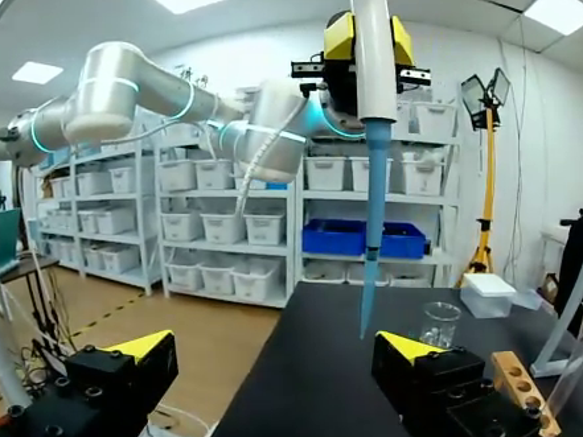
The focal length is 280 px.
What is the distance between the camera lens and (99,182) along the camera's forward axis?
247.8 cm

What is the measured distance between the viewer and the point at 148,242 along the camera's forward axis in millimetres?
2457

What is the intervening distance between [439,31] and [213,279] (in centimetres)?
307.4

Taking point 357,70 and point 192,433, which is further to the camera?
point 192,433

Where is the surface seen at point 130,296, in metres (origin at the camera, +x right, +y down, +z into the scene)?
(-1.524, 0.721, 2.250)

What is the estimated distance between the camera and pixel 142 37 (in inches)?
86.02

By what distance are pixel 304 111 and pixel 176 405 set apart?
4.534 feet

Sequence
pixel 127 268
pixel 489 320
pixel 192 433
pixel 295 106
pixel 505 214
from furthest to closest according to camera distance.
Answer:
pixel 127 268
pixel 505 214
pixel 192 433
pixel 489 320
pixel 295 106

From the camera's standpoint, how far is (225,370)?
1385 mm

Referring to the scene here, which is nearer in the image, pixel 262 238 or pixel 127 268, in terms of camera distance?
pixel 262 238

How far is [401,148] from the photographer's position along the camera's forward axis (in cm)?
207.8

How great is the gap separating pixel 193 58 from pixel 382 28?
9.998ft

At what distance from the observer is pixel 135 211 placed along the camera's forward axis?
2777 mm

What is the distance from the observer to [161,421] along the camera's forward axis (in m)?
0.914

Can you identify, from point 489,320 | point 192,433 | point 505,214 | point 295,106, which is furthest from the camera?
point 505,214

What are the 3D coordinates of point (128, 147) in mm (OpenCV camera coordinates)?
(-1463, -676, 2175)

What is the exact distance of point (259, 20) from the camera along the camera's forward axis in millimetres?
2195

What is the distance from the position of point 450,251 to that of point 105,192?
3.327 meters

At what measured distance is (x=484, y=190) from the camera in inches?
80.42

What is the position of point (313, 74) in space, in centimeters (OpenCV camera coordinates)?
(2.3, -14.1, 24.7)

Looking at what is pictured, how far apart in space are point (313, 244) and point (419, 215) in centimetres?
105.1

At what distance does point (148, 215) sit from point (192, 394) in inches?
72.98

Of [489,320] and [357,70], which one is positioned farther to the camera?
[489,320]
